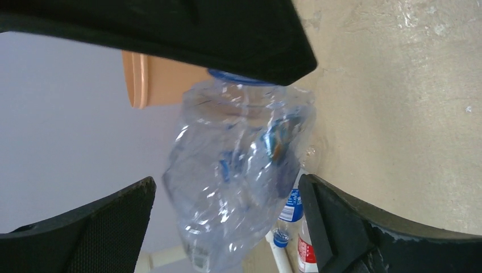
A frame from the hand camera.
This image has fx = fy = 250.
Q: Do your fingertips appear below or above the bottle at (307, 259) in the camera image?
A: above
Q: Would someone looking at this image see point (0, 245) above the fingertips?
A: no
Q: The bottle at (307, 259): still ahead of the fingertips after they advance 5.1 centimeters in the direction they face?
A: no
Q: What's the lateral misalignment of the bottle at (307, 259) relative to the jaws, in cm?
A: 10.1 right
